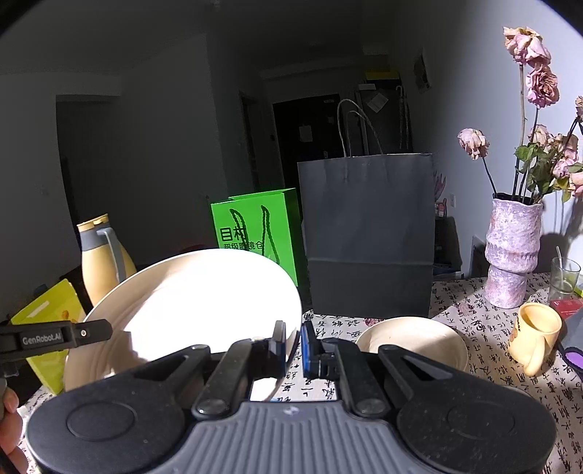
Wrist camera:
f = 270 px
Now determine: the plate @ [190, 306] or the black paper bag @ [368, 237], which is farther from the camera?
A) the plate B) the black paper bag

B

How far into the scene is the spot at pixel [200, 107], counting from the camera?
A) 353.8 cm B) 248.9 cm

B

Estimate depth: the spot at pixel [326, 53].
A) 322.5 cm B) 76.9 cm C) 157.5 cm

A

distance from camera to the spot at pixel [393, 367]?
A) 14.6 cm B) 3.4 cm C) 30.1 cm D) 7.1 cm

D

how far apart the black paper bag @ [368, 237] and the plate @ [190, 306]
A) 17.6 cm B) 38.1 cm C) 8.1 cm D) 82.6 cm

B

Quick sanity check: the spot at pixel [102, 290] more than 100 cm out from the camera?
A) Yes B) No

B

